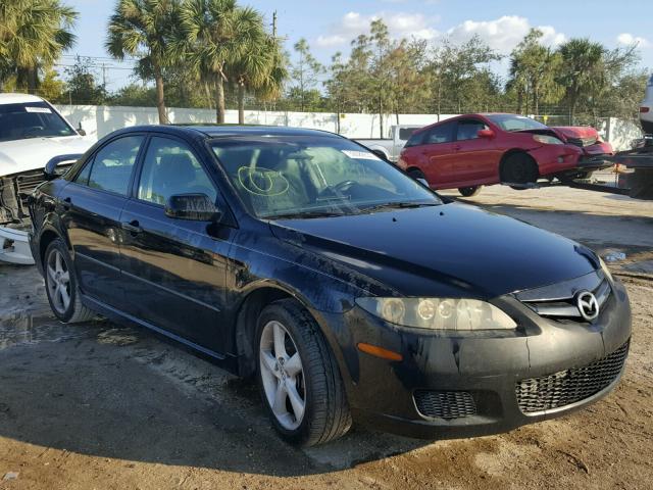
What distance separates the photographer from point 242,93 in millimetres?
27594

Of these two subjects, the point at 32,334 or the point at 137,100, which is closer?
the point at 32,334

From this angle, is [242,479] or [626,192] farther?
[626,192]

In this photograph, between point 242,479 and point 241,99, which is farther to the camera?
point 241,99

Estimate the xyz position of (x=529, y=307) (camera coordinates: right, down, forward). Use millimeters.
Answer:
(849, 263, 2680)

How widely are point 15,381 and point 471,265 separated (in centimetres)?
290

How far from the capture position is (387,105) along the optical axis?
131 feet

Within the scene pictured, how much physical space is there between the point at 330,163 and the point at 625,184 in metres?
7.02

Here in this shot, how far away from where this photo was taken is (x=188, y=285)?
3.56 m

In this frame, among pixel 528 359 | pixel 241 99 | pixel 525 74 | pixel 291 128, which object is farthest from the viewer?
pixel 525 74

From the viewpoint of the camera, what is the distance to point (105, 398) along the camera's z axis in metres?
3.68

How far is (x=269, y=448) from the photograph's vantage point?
3.07 metres

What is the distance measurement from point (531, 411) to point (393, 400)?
59 centimetres

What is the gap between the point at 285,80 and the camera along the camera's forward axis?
28125 mm

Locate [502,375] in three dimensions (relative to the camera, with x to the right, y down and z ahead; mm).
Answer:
(708, 523, 2572)

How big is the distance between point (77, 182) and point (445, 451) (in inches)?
135

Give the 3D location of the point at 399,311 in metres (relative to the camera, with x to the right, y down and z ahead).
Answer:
(0.30, 0.27, 2.61)

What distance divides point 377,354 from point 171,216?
5.03ft

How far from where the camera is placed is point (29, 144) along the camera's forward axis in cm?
860

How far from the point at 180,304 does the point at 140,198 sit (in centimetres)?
85

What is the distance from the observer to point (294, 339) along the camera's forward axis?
290 centimetres

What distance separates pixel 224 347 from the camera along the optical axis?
3398 millimetres

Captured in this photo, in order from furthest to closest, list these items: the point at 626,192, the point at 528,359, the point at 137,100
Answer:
the point at 137,100 > the point at 626,192 > the point at 528,359
